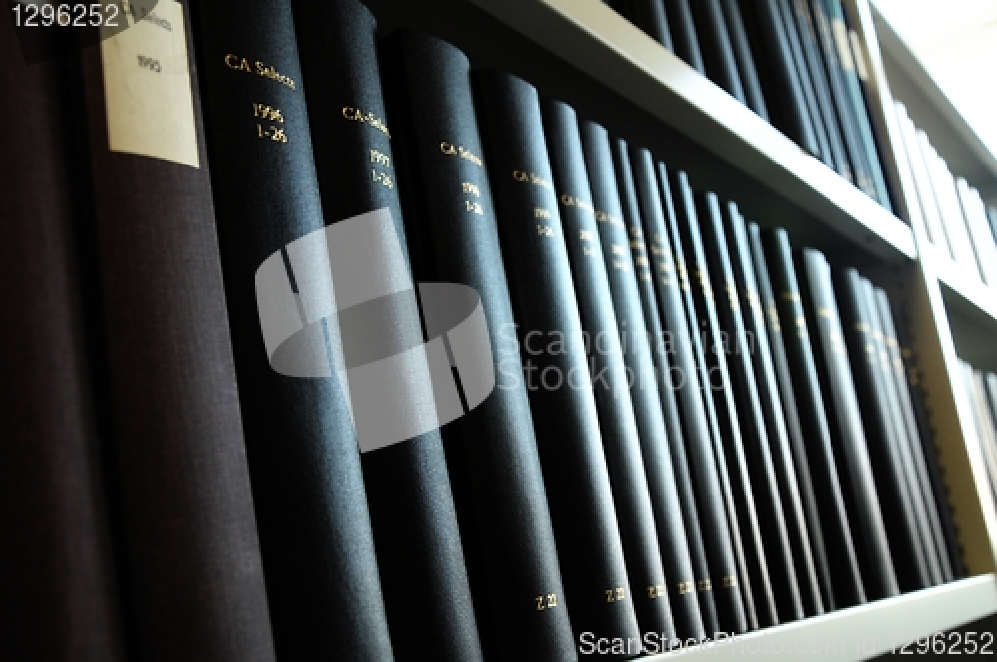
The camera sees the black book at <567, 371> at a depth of 24.3 inches.
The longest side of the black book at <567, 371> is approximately 11.2 inches.
